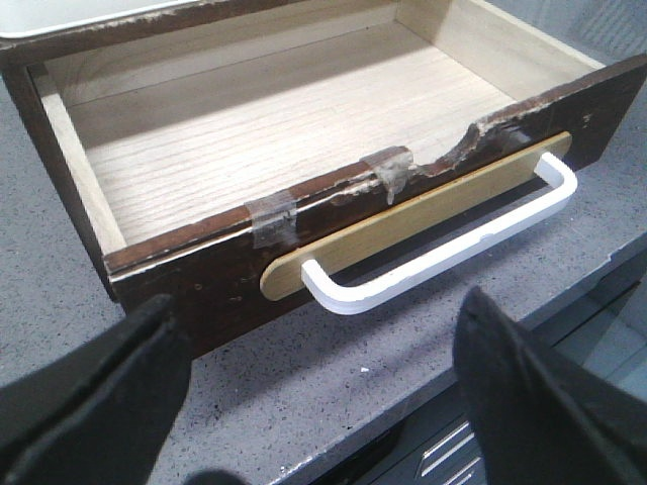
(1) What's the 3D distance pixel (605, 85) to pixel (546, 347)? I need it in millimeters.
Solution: 233 millimeters.
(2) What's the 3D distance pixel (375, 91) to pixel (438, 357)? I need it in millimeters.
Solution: 203 millimeters.
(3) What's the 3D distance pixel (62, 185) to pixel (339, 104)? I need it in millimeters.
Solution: 195 millimeters.
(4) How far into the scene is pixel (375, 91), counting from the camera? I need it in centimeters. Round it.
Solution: 38 centimeters.
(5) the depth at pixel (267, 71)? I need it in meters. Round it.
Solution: 0.40 meters.
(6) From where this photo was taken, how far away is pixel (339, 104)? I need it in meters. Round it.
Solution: 0.37 meters.
